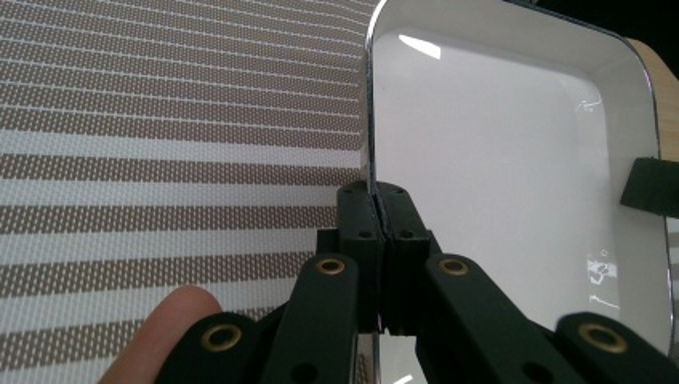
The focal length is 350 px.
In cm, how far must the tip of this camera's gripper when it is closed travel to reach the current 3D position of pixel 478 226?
6.1

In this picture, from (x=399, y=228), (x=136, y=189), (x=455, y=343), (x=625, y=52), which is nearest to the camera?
(x=455, y=343)

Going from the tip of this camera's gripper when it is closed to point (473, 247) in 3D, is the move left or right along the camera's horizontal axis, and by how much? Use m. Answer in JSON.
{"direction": "right", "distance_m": 0.046}

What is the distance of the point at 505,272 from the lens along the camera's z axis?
0.482ft

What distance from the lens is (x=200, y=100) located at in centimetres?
17.7

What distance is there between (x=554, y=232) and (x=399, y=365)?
4.01 inches

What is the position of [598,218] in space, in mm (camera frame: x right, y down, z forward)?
(126, 13, 168)

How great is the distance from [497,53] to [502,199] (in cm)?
7.5

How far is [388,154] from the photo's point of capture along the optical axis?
0.14 meters

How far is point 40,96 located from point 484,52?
206 millimetres

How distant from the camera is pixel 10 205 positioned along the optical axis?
128 mm

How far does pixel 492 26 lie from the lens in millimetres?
162

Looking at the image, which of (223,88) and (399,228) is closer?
(399,228)

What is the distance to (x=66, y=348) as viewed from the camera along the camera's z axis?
11.5 centimetres

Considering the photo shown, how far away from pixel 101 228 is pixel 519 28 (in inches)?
7.91

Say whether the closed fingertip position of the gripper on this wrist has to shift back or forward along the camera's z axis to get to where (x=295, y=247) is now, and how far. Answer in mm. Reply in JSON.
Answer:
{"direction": "forward", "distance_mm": 44}

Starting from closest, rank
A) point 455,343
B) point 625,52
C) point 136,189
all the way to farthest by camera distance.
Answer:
point 455,343 → point 136,189 → point 625,52

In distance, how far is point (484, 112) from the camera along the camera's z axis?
16.5 centimetres

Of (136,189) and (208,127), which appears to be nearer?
(136,189)

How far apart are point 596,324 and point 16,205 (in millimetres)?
179

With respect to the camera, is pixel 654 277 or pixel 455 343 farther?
pixel 654 277

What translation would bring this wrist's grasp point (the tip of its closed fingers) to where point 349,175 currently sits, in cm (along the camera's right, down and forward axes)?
(-0.4, -1.7, 7.3)

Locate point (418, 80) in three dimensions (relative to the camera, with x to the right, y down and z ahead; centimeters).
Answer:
(3.6, -5.2, 16.0)

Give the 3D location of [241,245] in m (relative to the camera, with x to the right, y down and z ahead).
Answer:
(-0.043, 0.023, 0.150)

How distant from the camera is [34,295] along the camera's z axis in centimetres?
11.8

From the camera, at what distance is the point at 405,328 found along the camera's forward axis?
8.1cm

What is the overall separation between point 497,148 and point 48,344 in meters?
0.19
